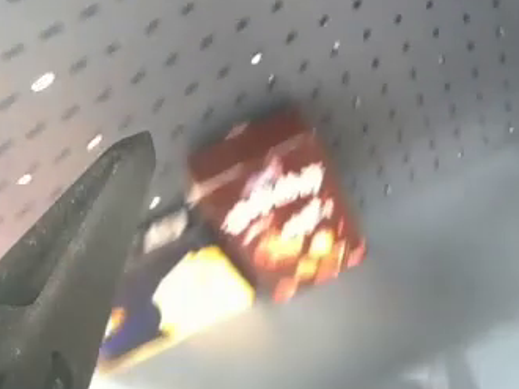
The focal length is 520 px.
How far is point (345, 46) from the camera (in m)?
0.367
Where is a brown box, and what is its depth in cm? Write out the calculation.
Position in the image: (266, 188)
Opposite edges: (219, 236), (335, 177)
Apparent span = √((335 − 219)² + (236 − 177)²) = 130 px
Real span ≈ 9.4 cm
Distance = focal length × real span / apparent span = 520 × 9.4 / 130 = 37.6 cm
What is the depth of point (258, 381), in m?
0.385
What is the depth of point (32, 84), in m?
0.312
